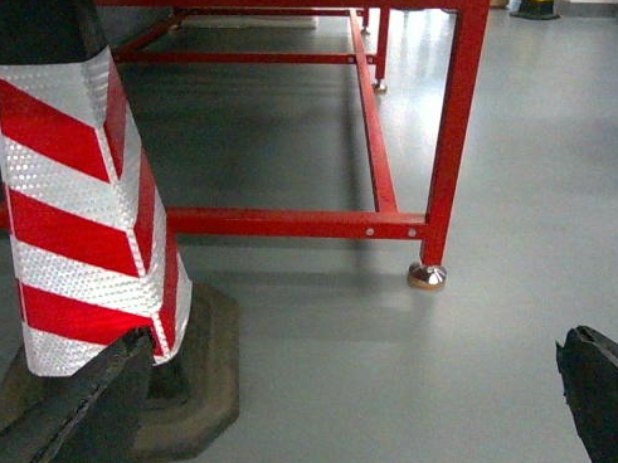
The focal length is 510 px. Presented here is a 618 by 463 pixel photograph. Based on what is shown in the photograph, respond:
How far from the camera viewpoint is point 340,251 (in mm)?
1147

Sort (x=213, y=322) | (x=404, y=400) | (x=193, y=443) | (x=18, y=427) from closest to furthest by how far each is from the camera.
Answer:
(x=18, y=427) → (x=193, y=443) → (x=404, y=400) → (x=213, y=322)

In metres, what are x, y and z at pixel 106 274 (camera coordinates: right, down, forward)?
(-0.258, 0.056, 0.644)

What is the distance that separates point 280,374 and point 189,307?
185 millimetres

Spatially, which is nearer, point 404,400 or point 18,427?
point 18,427

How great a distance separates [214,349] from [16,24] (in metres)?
0.542

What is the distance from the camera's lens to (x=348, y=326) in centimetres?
94.0

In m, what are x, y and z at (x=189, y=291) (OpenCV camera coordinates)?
(-0.198, 0.100, 0.841)

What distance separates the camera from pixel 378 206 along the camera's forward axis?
41.42 inches

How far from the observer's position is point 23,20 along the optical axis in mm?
519

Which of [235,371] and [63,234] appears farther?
[235,371]

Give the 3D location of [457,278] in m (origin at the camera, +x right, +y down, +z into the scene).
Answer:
(0.311, 0.100, 1.065)

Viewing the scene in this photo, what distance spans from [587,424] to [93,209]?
0.607 metres

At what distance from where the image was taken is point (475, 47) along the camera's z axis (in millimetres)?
786

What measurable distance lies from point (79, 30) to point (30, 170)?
16.9 centimetres

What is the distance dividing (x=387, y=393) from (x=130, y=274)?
43.7 cm

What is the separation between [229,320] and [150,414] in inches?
8.88

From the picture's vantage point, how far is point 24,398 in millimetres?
752

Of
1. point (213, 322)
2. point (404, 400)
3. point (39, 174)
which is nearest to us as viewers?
point (39, 174)

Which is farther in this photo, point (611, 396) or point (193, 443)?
point (193, 443)

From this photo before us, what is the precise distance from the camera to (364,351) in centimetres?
88.6

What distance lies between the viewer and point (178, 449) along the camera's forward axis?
27.53 inches

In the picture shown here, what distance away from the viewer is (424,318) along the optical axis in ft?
3.146
